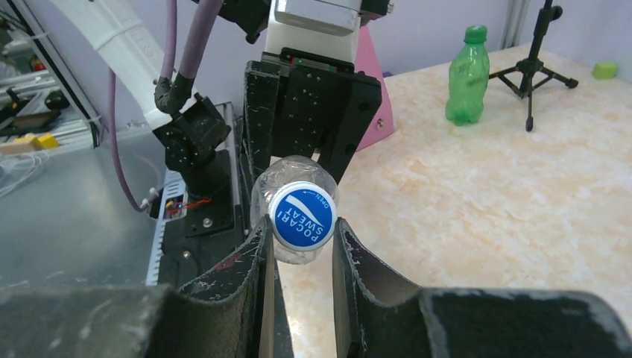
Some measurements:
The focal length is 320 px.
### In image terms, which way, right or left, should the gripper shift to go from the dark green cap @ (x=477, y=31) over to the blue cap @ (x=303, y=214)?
Left

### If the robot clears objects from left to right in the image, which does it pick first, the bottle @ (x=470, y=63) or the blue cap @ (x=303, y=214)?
The blue cap

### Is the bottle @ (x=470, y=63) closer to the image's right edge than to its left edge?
Yes

